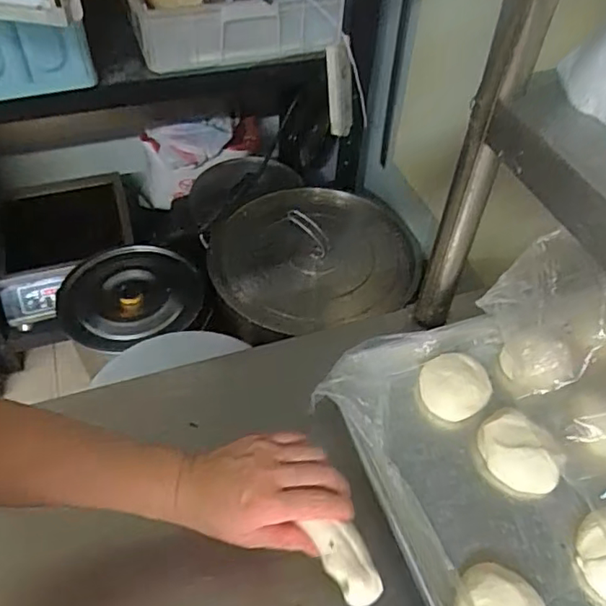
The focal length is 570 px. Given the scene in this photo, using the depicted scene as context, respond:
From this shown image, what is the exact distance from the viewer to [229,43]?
3.829 ft

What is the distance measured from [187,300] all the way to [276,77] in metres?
0.529

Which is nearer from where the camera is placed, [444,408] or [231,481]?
[231,481]

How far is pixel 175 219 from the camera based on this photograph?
73.23 inches

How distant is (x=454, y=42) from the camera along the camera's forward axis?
3.825ft

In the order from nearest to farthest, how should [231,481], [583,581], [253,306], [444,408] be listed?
1. [231,481]
2. [583,581]
3. [444,408]
4. [253,306]

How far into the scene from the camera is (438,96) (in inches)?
50.32

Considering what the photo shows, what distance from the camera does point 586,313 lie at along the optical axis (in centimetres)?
54.1

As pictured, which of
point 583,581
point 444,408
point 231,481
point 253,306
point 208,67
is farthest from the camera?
point 253,306

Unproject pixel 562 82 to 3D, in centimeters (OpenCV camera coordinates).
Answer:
(21.3, -18.1, 47.1)

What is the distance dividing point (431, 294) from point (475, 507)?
23.0 centimetres

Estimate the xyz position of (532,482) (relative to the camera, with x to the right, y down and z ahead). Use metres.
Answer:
(0.220, 0.172, 0.549)

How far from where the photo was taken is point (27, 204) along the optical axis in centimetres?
182.1

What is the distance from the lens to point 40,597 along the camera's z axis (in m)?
0.582

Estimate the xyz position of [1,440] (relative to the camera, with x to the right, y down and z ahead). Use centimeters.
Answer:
(-19.5, 8.9, 37.0)

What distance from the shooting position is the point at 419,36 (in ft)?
3.780

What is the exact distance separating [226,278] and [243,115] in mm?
629

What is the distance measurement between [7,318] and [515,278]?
1.384 metres

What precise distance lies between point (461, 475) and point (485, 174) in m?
0.291

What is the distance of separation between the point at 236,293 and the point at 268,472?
0.923m

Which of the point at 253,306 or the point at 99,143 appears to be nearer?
the point at 253,306

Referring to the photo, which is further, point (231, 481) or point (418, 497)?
point (418, 497)

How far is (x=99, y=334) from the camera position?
1.238 metres
